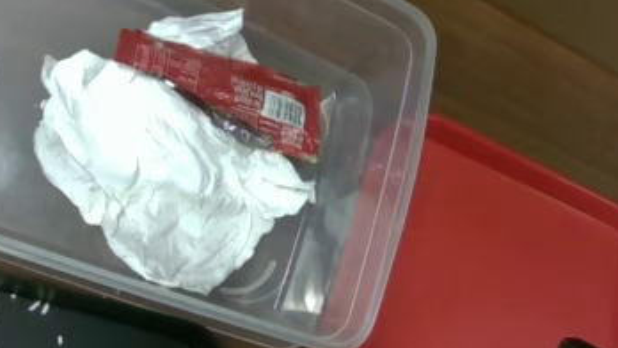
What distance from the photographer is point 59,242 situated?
30.6 centimetres

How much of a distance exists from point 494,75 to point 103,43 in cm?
29.4

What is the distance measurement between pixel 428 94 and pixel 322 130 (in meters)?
0.09

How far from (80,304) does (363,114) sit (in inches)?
8.27

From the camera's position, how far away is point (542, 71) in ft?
1.58

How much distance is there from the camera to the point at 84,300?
305 mm

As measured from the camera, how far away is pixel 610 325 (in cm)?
44.8

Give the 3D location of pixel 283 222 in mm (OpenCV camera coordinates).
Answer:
(-17, 30, 358)

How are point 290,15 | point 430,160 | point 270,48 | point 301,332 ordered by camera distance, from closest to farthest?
point 301,332 < point 290,15 < point 270,48 < point 430,160

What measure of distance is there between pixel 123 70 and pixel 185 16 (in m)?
0.07

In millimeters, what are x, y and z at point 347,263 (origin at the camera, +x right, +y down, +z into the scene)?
(20, 48, 315)

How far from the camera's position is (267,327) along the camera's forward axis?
0.24m

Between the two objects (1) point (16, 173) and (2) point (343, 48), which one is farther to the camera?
(2) point (343, 48)

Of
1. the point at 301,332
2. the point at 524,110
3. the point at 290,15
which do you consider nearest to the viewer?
the point at 301,332

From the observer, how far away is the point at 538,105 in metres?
0.47

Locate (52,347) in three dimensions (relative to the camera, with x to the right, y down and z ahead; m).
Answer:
(-0.135, 0.091, 0.296)

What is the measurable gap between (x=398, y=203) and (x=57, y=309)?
0.19 m

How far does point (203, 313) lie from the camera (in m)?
0.24

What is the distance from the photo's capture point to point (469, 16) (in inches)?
18.18

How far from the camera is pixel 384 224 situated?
10.98 inches

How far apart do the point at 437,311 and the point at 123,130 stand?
0.773ft

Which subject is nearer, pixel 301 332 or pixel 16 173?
pixel 301 332

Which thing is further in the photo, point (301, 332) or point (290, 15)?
point (290, 15)
